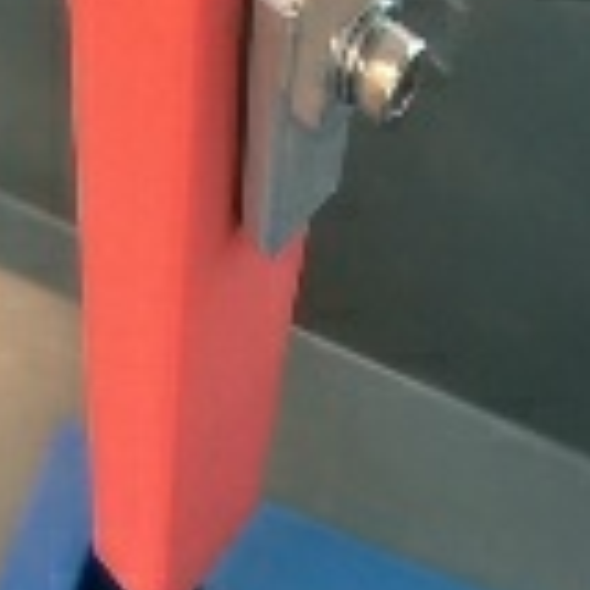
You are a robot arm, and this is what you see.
Q1. Say the depth of the surface at (118, 432). Answer in centimetres.
A1. 17.3 cm

Q2. In three-dimensional space, how far apart are the surface at (565, 576) and the surface at (510, 228) (centimetres)?
A2. 11.2 cm

Q3. What's the range from the camera to the surface at (228, 212) (centimetres)?
A3. 14.0 cm

Q4. is the surface at (79, 532) closer than 60 cm to the camera
Return a boolean.
A4. True

Q5. From this vantage point, how far off is the surface at (510, 228) (centimetres)?
A5. 37.6 cm

Q6. Which object, the surface at (179, 526) or the surface at (239, 295), has more distance to the camera?
A6. The surface at (179, 526)

